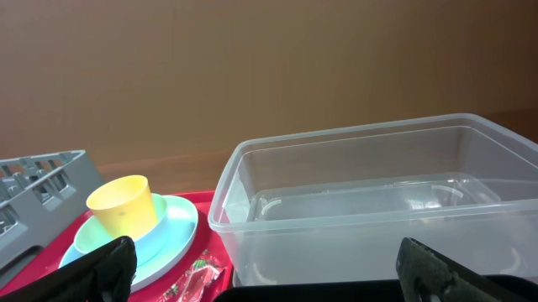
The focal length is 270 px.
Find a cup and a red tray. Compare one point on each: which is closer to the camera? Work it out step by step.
Cup: at (118, 202), depth ~ 34.6 cm
Red tray: at (44, 264), depth ~ 38.2 cm
Compare the depths: 34.6 < 38.2
Closer: cup
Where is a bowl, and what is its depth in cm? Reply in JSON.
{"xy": [92, 237], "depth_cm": 36.9}
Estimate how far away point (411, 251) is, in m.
0.086
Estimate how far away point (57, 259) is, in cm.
38.9
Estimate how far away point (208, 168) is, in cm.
57.1
